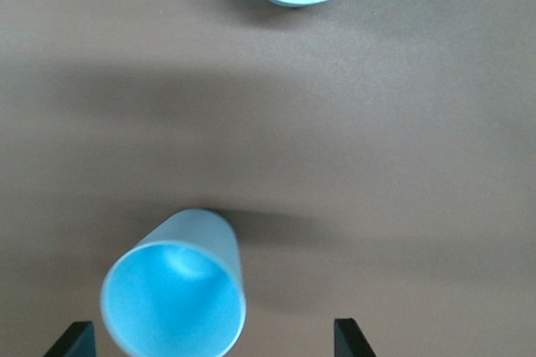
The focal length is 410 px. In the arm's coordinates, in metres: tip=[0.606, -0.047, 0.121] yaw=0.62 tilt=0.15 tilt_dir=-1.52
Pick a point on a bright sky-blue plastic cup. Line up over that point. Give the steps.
Bright sky-blue plastic cup: at (173, 296)
Spot straight below the gripper: (230, 258)
Error right in the picture ≈ -0.044 m
Error up in the picture ≈ -0.048 m
Picture right, in the arm's axes = (cos(yaw), sin(yaw)) = (cos(0.62), sin(0.62)) = (0.814, 0.581)
Picture up, in the arm's axes = (-sin(yaw), cos(yaw)) = (-0.581, 0.814)
Move = error right × picture right + error up × picture up = -0.044 × (0.814, 0.581) + (-0.048) × (-0.581, 0.814) = (-0.008, -0.065) m
New position = tip + move = (0.606, -0.047) + (-0.008, -0.065) = (0.598, -0.112) m
Length of the move = √((-0.008)² + (-0.065)²) = 0.065 m
Lined up to begin with (within 0.02 m)? 0.065 ≥ 0.02, so no
